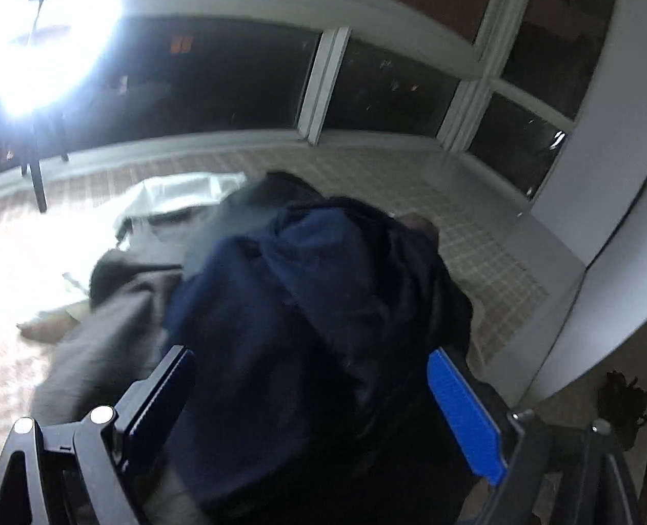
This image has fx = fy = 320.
point [507, 293] z-depth - 57.4 cm
camera range to point [299, 327] - 16.0 cm
camera-to-point [303, 152] distance - 76.8 cm
Euclidean point [299, 327]–point [457, 91] - 127.2 cm
deeper object, point [457, 49] vs point [402, 415] - point [457, 49]
range to point [402, 18] - 66.5 cm
